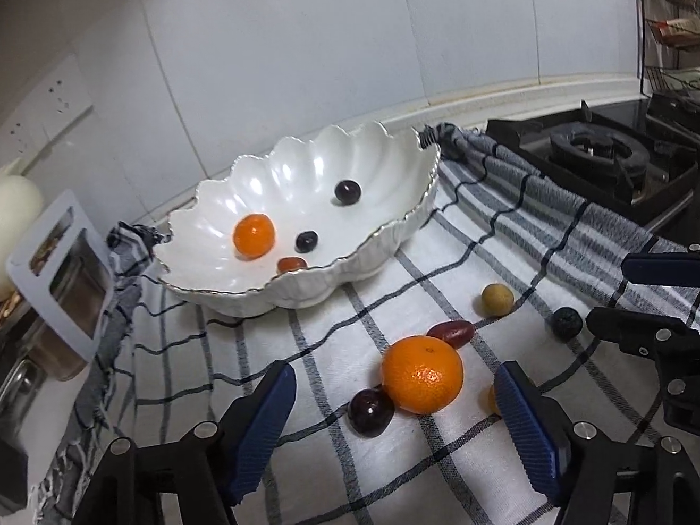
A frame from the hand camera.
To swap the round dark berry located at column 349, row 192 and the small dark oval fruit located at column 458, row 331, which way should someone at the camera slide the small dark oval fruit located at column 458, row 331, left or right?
left
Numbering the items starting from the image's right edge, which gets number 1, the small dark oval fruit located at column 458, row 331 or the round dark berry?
the small dark oval fruit
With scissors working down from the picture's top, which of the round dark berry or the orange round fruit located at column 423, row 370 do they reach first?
the round dark berry
